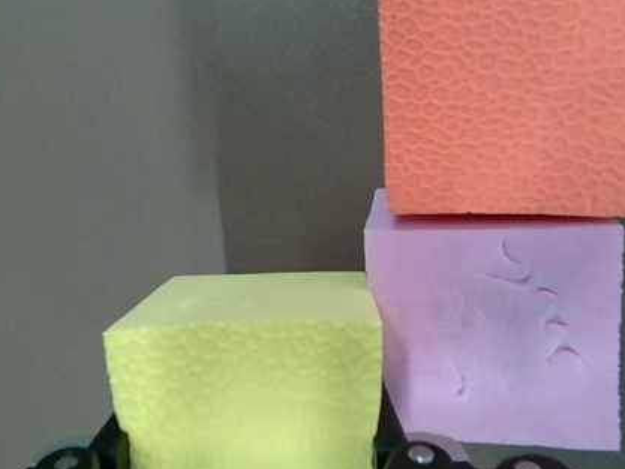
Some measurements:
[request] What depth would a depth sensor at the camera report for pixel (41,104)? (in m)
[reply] roughly 0.222 m
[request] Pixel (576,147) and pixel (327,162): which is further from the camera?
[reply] pixel (327,162)
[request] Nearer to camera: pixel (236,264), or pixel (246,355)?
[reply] pixel (246,355)
